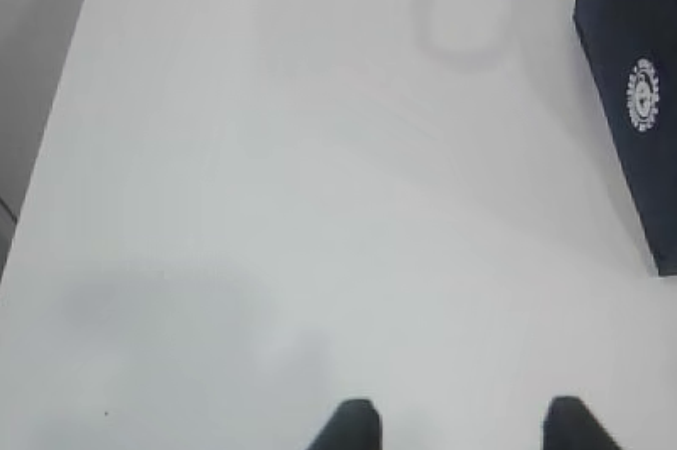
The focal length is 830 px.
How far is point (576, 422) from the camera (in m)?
0.110
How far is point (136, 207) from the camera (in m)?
0.475
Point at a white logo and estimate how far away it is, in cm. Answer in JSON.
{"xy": [643, 95], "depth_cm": 39.9}
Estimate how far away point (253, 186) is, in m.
0.478
